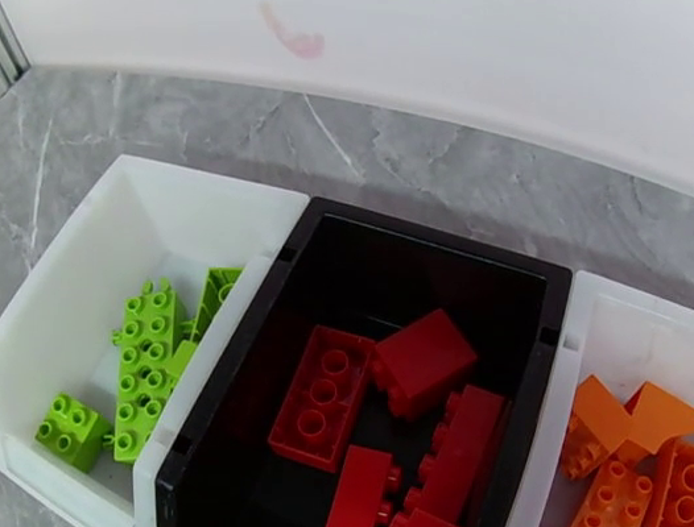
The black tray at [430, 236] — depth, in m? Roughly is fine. 0.23
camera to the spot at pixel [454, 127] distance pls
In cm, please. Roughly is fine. 39
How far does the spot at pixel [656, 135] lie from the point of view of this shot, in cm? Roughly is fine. 34
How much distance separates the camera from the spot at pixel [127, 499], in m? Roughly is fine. 0.25
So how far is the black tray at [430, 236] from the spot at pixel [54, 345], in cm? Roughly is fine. 20
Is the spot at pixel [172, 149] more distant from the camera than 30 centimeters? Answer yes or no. Yes
